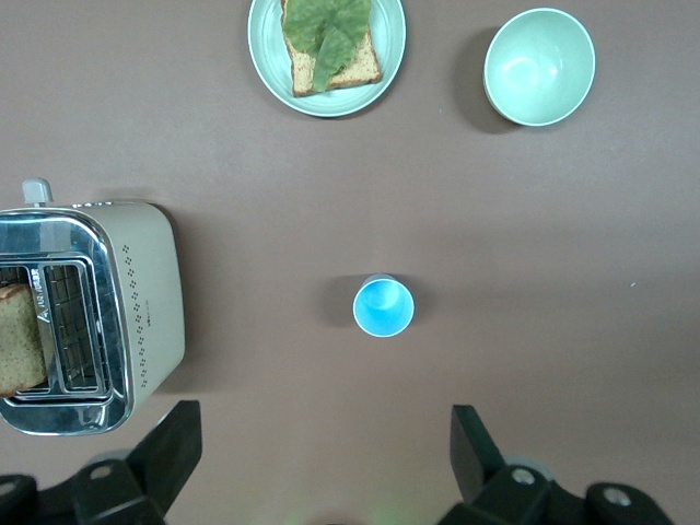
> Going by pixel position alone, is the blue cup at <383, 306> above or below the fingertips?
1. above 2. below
1
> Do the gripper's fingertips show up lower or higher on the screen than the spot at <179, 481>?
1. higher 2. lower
1
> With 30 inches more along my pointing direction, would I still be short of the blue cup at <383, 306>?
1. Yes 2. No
2
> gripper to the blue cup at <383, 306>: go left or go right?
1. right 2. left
1
